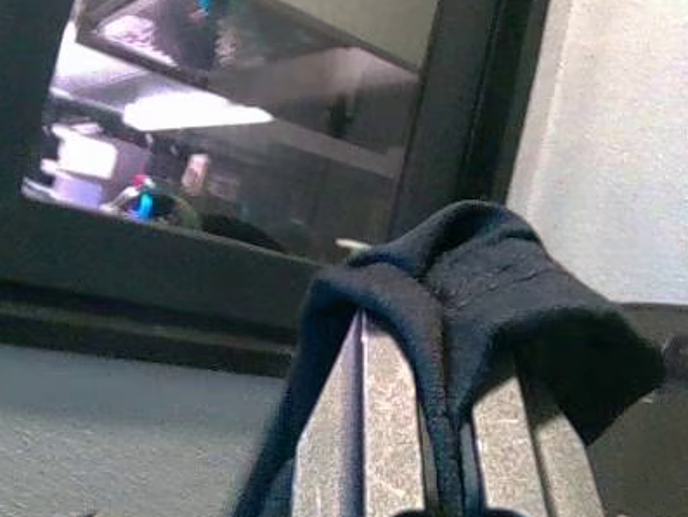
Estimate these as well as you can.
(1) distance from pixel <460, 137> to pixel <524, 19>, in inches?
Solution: 6 in
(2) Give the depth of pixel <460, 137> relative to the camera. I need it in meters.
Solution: Pixel <460, 137> sits about 0.74 m away.
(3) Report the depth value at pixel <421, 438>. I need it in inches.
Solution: It's roughly 3 in from the lens.
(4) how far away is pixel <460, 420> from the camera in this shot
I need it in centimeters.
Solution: Its depth is about 8 cm.
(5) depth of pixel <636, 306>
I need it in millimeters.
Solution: Close to 506 mm.
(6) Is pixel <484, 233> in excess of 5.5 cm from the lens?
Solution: yep
